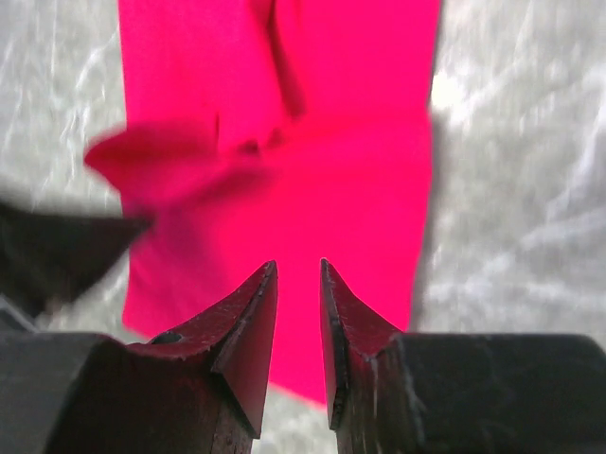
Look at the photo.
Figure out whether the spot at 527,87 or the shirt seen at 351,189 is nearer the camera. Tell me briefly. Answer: That would be the spot at 527,87.
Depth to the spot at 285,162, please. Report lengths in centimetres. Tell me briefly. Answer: Its depth is about 24.6 cm.
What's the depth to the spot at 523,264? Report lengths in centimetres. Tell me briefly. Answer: I'd estimate 20.7 cm.
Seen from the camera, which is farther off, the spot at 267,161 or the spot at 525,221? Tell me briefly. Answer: Looks like the spot at 267,161.
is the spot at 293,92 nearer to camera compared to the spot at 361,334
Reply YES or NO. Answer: NO.
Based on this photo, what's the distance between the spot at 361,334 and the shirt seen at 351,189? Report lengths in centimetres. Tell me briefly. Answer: Straight line: 16.1 cm.
